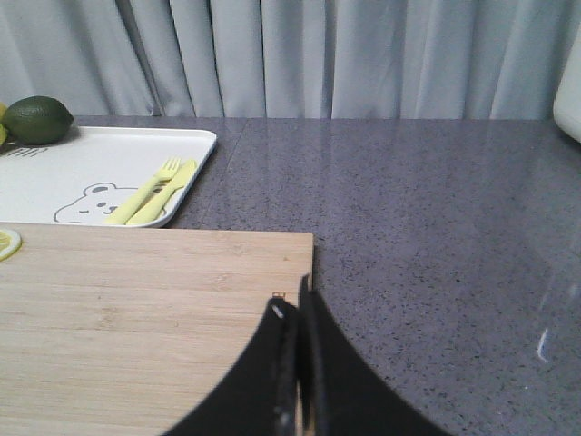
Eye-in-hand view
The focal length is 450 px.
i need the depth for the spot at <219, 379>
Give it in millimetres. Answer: It's about 274 millimetres away.
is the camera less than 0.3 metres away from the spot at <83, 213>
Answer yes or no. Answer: No.
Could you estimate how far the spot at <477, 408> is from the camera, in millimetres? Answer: Around 274 millimetres.
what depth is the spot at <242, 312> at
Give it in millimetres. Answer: Around 323 millimetres.
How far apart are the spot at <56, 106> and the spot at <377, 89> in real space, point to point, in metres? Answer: 0.472 metres
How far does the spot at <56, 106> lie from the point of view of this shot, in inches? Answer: 24.6 inches, roughly.
